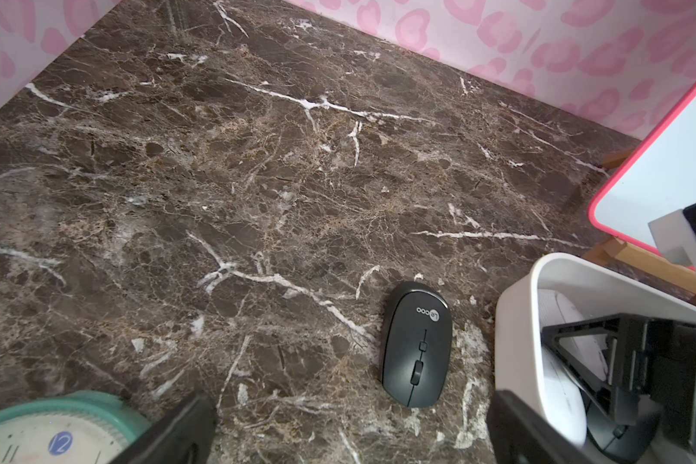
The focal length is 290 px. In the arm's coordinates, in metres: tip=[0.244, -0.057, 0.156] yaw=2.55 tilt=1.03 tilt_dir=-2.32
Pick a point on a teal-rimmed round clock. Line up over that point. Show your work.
Teal-rimmed round clock: pixel (36, 440)
Spot straight below the gripper: (302, 416)
Gap right in the image ≈ -0.143 m
Gap up in the image ≈ -0.012 m
Image right, in the arm's axes = (cos(yaw), sin(yaw)) = (cos(2.55), sin(2.55)) = (-0.830, 0.558)
Image up, in the arm's axes = (-sin(yaw), cos(yaw)) = (-0.558, -0.830)
Move = gap right × image right + gap up × image up = -0.143 × (-0.830, 0.558) + (-0.012) × (-0.558, -0.830) = (0.125, -0.070) m
New position = tip + move = (0.244, -0.057) + (0.125, -0.070) = (0.369, -0.127) m
Distance to move = √(0.125² + (-0.070)²) = 0.143 m
Lined up already (within 0.02 m)? 0.143 ≥ 0.02, so no
